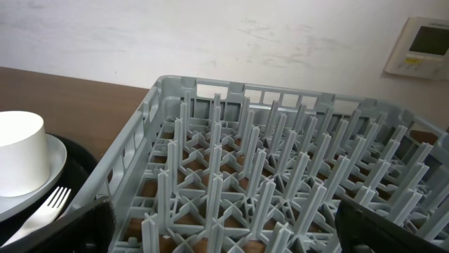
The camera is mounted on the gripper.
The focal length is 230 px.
(1) In the gripper's frame, what is the left/right and up/down move toward the white fork? Measure in millimetres. Digits only. Use signs: + is right and down.
Solution: -197, 122
(2) Which way must you shift to be aligned with the plate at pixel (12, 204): left or right?
Solution: left
(3) How far does the hand need to go straight ahead to be even with the plate? Measure in millimetres. Digits only.
Solution: 105
(4) How far past the fingertips, in the pointing direction, is the white fork? Measure in millimetres. Digits only.
Solution: 112
